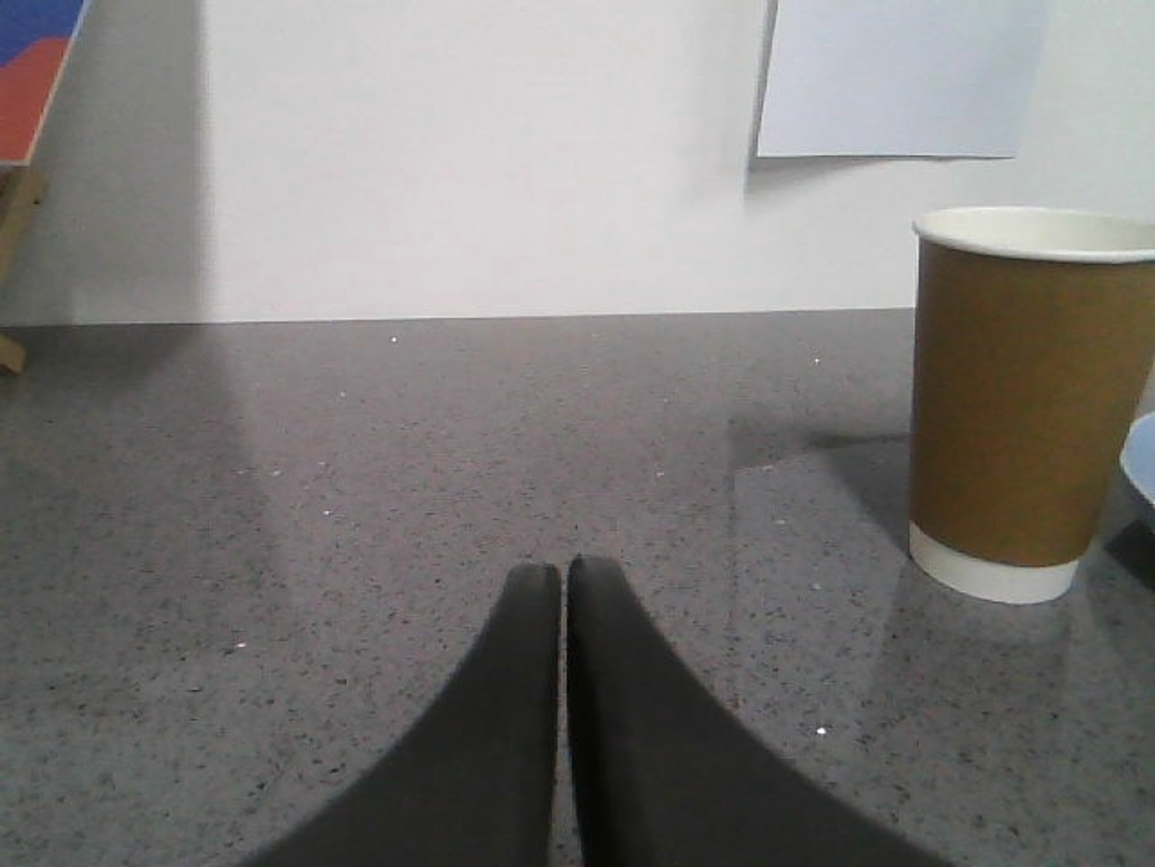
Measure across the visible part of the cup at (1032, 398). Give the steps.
Physical size ≈ 14.6 cm
Opposite edges: (1028, 602), (1036, 209)
Size in the image = √((1036 - 1028)² + (602 - 209)²) = 393 px
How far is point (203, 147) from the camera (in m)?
0.613
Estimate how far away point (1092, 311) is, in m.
0.270
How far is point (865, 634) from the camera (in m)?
0.290
